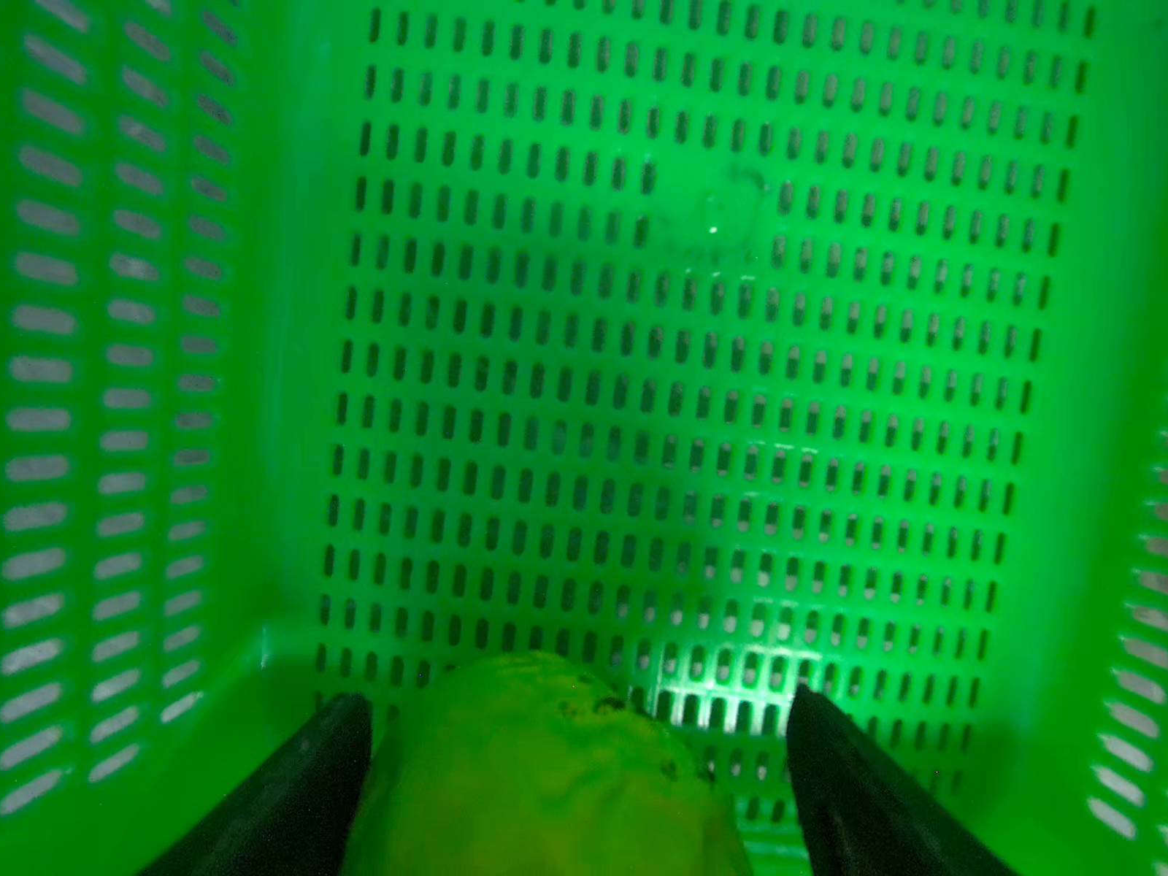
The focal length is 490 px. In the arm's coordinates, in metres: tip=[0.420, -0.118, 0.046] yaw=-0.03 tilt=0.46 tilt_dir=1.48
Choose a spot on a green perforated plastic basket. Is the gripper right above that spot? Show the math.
Green perforated plastic basket: pixel (63, 380)
Going straight down, the gripper lands at: (586, 655)
Error right in the image ≈ -0.089 m
Error up in the image ≈ 0.060 m
Image right, in the arm's axes = (cos(yaw), sin(yaw)) = (cos(-0.03), sin(-0.03)) = (1.000, -0.030)
Image up, in the arm's axes = (-sin(yaw), cos(yaw)) = (0.030, 1.000)
Move = error right * image right + error up * image up = -0.089 * (1.000, -0.030) + 0.060 * (0.030, 1.000) = (-0.087, 0.063) m
Target = tip + move = (0.420, -0.118) + (-0.087, 0.063) = (0.333, -0.055) m
Distance to move = sqrt((-0.087)^2 + 0.063^2) = 0.107 m
Lined up (within 0.02 m)? 0.107 >= 0.02, so no
